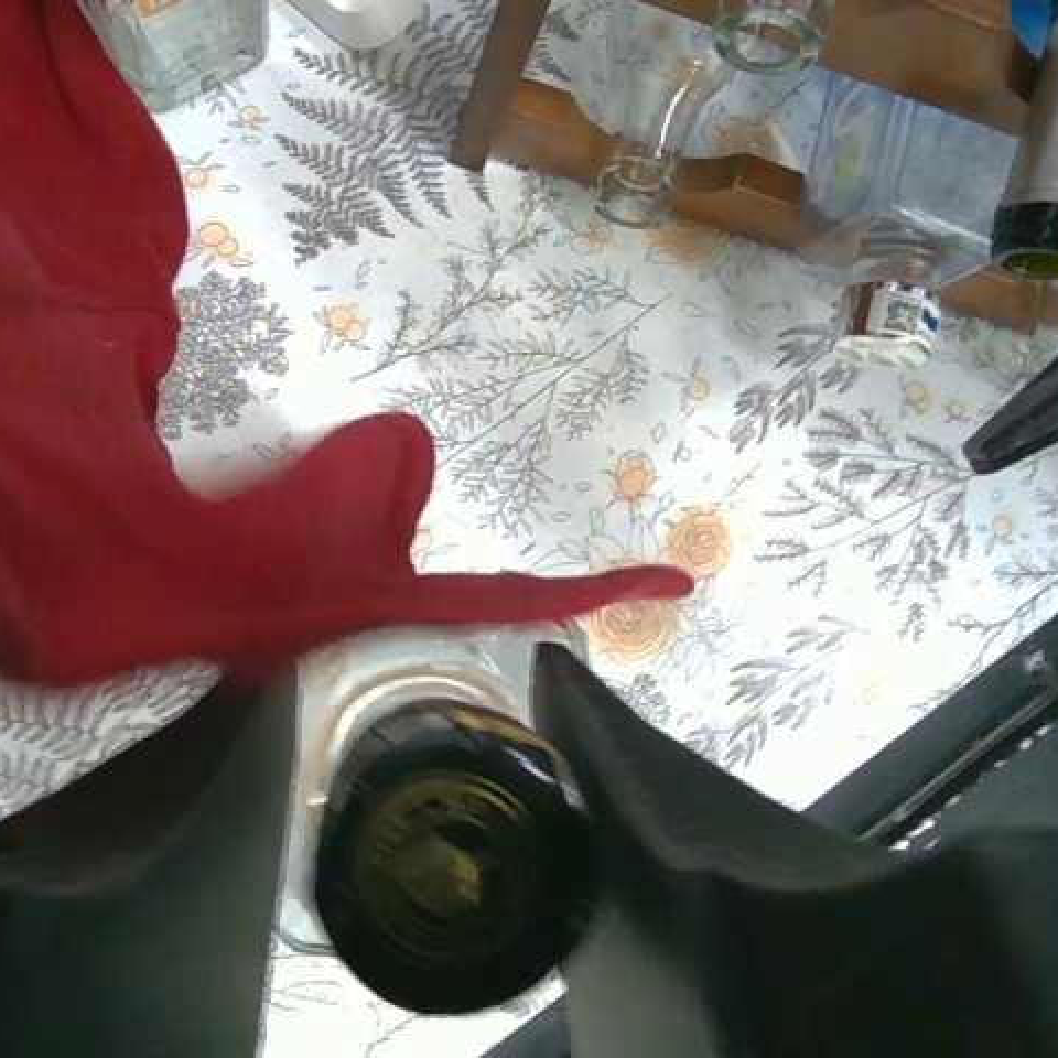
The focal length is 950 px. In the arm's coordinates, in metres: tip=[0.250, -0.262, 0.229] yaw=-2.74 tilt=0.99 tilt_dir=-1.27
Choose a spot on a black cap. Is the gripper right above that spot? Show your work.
Black cap: at (1050, 236)
Where the gripper would land: (343, 650)
Error right in the image: about 0.183 m
Error up in the image: about 0.113 m
Image right, in the arm's axes = (cos(yaw), sin(yaw)) = (cos(-2.74), sin(-2.74)) = (-0.920, -0.391)
Image up, in the arm's axes = (-sin(yaw), cos(yaw)) = (0.391, -0.920)
Move = error right * image right + error up * image up = 0.183 * (-0.920, -0.391) + 0.113 * (0.391, -0.920) = (-0.124, -0.176) m
Goal = tip + move = (0.250, -0.262) + (-0.124, -0.176) = (0.126, -0.438) m
Length of the move = sqrt((-0.124)^2 + (-0.176)^2) = 0.215 m
Lined up (within 0.02 m)? 0.215 >= 0.02, so no
